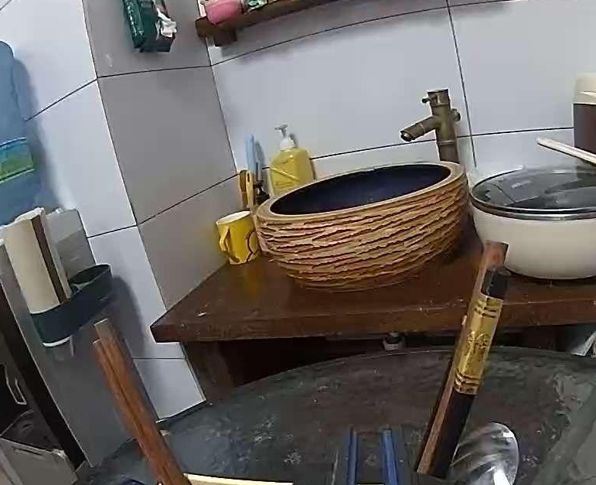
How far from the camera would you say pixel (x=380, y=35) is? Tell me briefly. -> Maybe 39.0 in.
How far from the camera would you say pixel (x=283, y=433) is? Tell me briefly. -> Maybe 18.7 in.
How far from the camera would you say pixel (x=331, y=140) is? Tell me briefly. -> Maybe 43.8 in.
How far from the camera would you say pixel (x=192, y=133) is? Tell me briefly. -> Maybe 42.4 in.
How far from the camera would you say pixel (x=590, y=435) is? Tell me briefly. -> Maybe 13.2 in.
